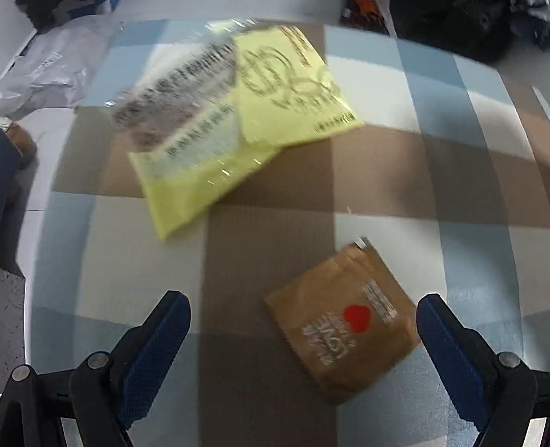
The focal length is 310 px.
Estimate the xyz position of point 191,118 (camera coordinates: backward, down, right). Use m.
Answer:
(-0.143, -0.052, -0.042)

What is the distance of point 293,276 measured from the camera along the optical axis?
0.140m

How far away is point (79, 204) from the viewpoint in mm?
139

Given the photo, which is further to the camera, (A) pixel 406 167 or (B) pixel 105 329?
(A) pixel 406 167

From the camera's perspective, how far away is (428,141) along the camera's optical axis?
0.177 meters

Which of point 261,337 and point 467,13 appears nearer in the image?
point 261,337

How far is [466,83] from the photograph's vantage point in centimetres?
20.6

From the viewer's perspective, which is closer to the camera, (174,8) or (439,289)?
(439,289)

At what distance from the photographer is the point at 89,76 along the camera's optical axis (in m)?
0.607

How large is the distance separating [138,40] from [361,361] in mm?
256

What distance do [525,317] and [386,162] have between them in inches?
5.43

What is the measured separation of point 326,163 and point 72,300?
0.493 feet

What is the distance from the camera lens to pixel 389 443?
11.4cm

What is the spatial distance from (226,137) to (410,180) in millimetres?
106

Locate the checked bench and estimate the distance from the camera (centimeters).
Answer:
(475, 155), 17.9 centimeters

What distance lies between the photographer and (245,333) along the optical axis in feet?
0.421

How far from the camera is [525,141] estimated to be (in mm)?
193

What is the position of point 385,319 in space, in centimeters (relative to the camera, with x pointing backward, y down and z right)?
(-13.3, 4.6, 5.2)
